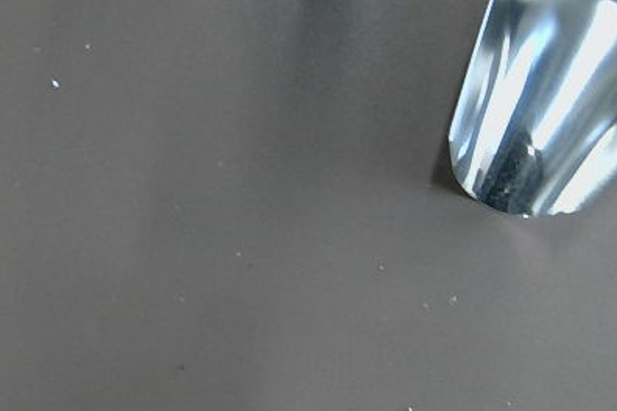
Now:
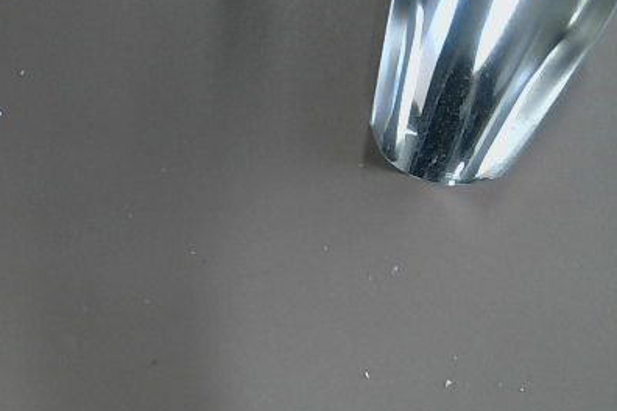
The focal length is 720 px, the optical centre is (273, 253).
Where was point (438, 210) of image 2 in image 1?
[504, 243]
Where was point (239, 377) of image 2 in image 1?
[271, 396]
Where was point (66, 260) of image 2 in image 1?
[102, 245]
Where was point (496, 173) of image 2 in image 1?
[572, 209]
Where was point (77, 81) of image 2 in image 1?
[143, 61]
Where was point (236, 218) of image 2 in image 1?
[290, 224]
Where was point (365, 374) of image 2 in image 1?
[408, 410]
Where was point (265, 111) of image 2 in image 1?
[335, 117]
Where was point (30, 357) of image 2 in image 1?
[46, 344]
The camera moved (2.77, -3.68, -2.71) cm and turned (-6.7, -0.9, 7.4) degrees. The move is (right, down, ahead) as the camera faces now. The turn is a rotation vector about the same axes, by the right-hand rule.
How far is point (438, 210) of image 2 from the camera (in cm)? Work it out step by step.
Match in image 1: (504, 243)
Lens distortion: small
Corrected for the turn = (504, 243) rotated by (6.7, 0.9, -7.4) degrees = (510, 127)
Disparity in y = 127 − 210 = -83 px
Pixels from centre = 127 − 253 = -126 px
Depth = (focal length × move down − pixels from centre × move ahead) ÷ disparity = (720 × (-3.68) − (-126) × (-2.71)) ÷ (-83) = (-2649.6 − 341.46) ÷ (-83) = -2991.06 ÷ (-83) = 36.0 cm
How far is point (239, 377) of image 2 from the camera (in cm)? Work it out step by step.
Match in image 1: (271, 396)
Lens distortion: small
Corrected for the turn = (271, 396) rotated by (6.7, 0.9, -7.4) degrees = (295, 309)
Disparity in y = 309 − 377 = -68 px
Pixels from centre = 309 − 253 = 56 px
Depth = (focal length × move down − pixels from centre × move ahead) ÷ disparity = (720 × (-3.68) − 56 × (-2.71)) ÷ (-68) = (-2649.6 − (-151.76)) ÷ (-68) = -2497.84 ÷ (-68) = 36.7 cm
